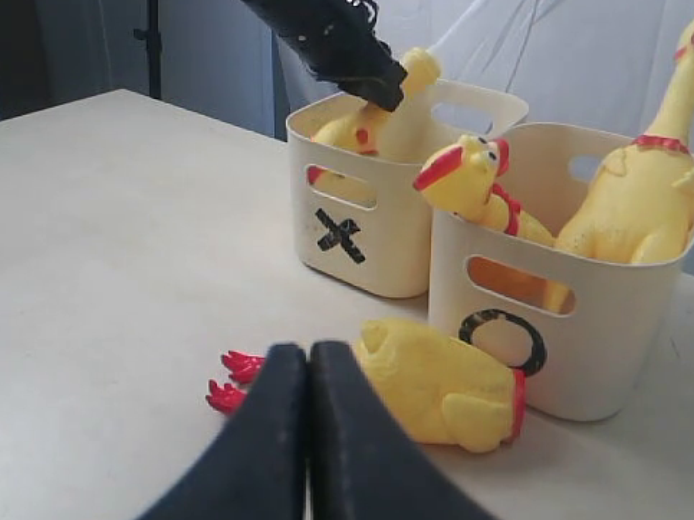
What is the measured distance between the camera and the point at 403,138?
32.44 inches

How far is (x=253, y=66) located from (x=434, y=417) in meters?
1.045

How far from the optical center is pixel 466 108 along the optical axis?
806mm

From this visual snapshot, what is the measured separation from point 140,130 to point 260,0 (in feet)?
1.751

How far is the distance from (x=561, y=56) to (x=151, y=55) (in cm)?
68.9

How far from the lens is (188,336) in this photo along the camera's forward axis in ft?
2.004

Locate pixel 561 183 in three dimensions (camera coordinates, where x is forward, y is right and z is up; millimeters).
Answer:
(708, 210, 76)

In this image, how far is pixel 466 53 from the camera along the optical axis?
3.130ft

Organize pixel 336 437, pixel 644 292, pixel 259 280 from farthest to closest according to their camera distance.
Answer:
pixel 259 280, pixel 644 292, pixel 336 437

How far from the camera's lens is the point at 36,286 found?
665 mm

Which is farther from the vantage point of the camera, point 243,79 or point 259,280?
point 243,79

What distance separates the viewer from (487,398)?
19.92 inches

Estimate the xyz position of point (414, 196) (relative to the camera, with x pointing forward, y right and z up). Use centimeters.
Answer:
(60.1, 5.7, 5.4)

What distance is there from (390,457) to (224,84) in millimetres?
1465

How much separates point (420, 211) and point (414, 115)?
242mm

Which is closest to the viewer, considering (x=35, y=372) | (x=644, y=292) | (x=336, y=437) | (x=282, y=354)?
(x=336, y=437)

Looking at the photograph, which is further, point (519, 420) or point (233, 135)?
point (233, 135)

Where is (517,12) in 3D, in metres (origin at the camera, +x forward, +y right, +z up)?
(0.882, 0.214, 0.311)

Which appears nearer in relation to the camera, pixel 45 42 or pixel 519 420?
pixel 519 420

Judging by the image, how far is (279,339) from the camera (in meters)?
0.614

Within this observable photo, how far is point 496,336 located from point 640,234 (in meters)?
0.132

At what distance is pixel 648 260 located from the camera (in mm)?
530

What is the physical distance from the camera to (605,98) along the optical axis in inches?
33.84
